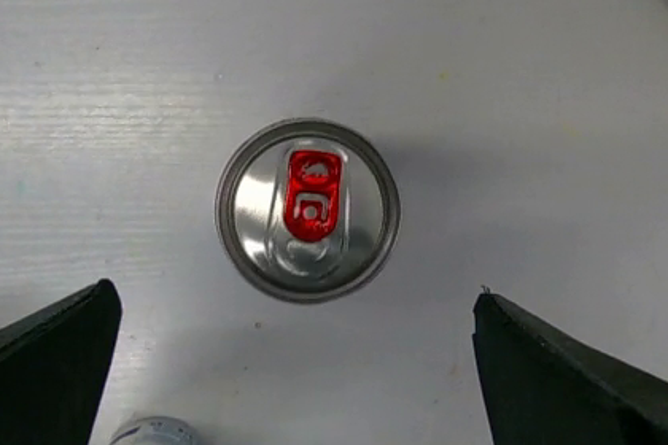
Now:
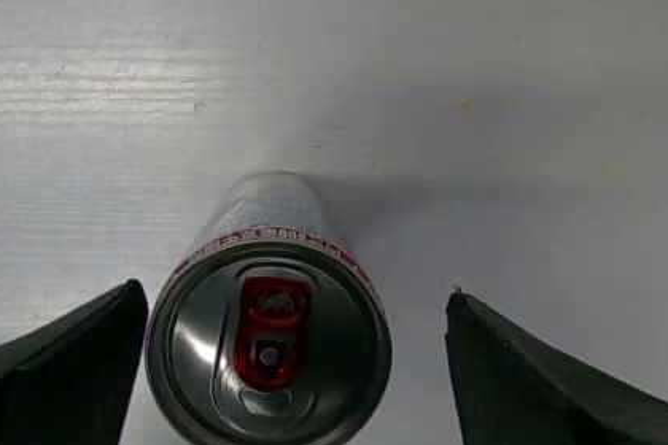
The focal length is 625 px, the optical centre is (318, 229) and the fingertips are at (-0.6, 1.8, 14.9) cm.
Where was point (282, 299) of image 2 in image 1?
[320, 168]
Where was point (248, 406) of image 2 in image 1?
[292, 255]
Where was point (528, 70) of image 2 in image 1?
[497, 51]
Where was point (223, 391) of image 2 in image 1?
[274, 242]
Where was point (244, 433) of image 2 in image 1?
[289, 275]
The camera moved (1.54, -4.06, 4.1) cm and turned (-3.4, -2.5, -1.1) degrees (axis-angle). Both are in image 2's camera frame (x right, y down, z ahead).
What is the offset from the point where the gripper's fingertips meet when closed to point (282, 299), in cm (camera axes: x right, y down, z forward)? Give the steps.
Match in image 1: (320, 168)
Lens distortion: small
Without the rotation = (320, 168) rotated by (3.4, 2.5, 1.1) degrees = (349, 131)
Parallax in y = 131 − 299 = -168 px
Pixels from centre = 131 − 229 = -98 px
Depth = (focal length × move down − pixels from centre × move ahead) / parallax = (625 × (-4.06) − (-98) × 4.1) / (-168) = (-2537.5 − (-401.8)) / (-168) = -2135.7 / (-168) = 12.7 cm
Right of the camera = (x − centre x) × depth / focal length = (282 − 318) × 12.7 / 625 = -0.7 cm
Down from the camera = (y − centre y) × depth / focal length = (299 − 229) × 12.7 / 625 = 1.4 cm
From the fingertips = (right, down, depth) − fingertips = (-0.7, 1.4, 12.7) − (-0.6, 1.8, 14.9) = (-0.1, -0.4, -2.2) cm
Between the fingers? no
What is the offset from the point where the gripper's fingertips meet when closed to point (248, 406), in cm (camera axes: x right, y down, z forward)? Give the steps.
Match in image 1: (292, 255)
Lens distortion: small
Without the rotation = (292, 255) rotated by (3.4, 2.5, 1.1) degrees = (319, 218)
Parallax in y = 218 − 406 = -188 px
Pixels from centre = 218 − 229 = -11 px
Depth = (focal length × move down − pixels from centre × move ahead) / parallax = (625 × (-4.06) − (-11) × 4.1) / (-188) = (-2537.5 − (-45.1)) / (-188) = -2492.4 / (-188) = 13.3 cm
Right of the camera = (x − centre x) × depth / focal length = (248 − 318) × 13.3 / 625 = -1.5 cm
Down from the camera = (y − centre y) × depth / focal length = (406 − 229) × 13.3 / 625 = 3.8 cm
From the fingertips = (right, down, depth) − fingertips = (-1.5, 3.8, 13.3) − (-0.6, 1.8, 14.9) = (-0.9, 2.0, -1.6) cm
Between the fingers? maybe
